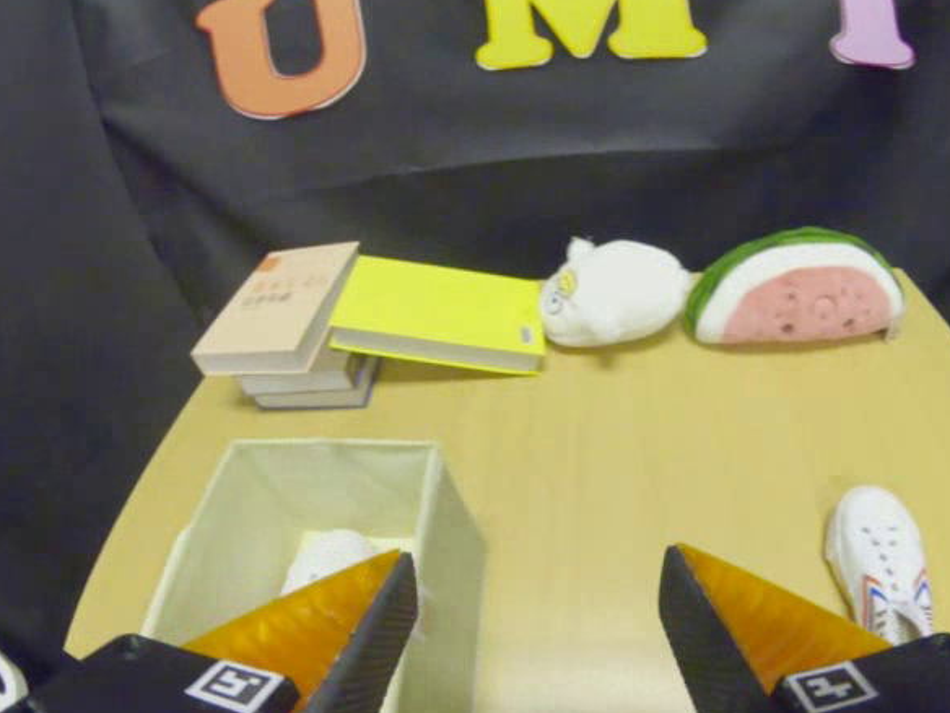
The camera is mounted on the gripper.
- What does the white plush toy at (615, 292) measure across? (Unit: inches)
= 7.1
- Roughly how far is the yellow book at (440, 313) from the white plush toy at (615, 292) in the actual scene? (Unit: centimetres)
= 20.9
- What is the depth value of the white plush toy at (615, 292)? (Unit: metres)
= 0.607
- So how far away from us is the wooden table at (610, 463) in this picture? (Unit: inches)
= 20.2
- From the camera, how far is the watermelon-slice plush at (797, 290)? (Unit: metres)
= 0.579
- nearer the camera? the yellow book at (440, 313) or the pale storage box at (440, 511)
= pale storage box
